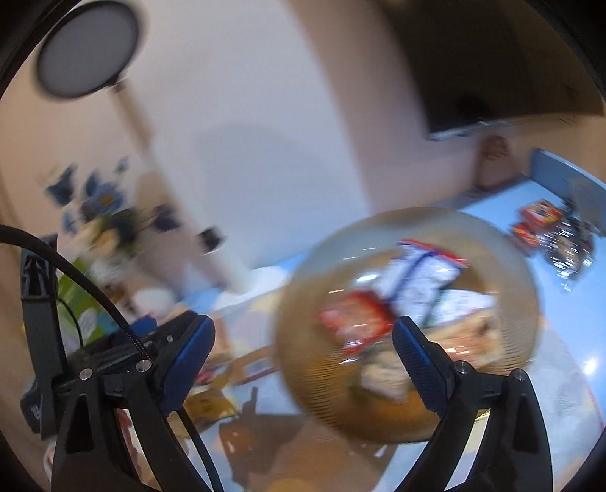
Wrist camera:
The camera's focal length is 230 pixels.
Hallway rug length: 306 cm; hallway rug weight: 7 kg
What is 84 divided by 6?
84 divided by 6 is 14.
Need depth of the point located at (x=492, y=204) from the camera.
32.2 centimetres
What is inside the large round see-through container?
Several small wrapped packets are inside it.
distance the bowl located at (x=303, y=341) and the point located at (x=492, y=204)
41.4 centimetres
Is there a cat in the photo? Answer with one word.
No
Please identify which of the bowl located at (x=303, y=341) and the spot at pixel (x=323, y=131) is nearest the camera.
the bowl located at (x=303, y=341)
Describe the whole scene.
A two-fingered gripper is over a table with a patterned cover, close to a large see-through bowl holding wrapped packets. On the left are a lamp and some blue and white flowers, and more small packages lie on the right. A dark screen is on the pale wall in the background.
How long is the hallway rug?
The hallway rug is 306 cm long.
